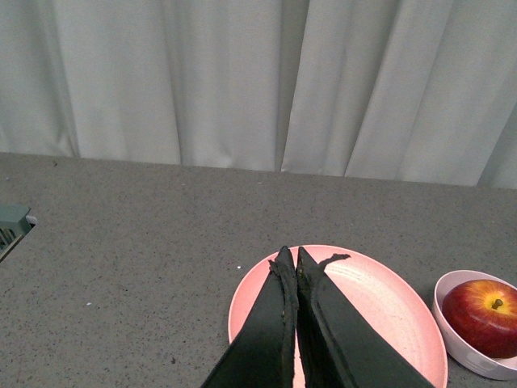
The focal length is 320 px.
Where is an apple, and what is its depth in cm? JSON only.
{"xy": [478, 307], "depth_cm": 32.4}
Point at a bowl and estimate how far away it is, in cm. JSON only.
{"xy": [493, 368], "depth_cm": 31.3}
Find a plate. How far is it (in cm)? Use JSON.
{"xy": [386, 301], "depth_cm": 39.0}
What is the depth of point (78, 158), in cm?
65.3
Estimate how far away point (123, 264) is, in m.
0.434
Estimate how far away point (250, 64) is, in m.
0.516
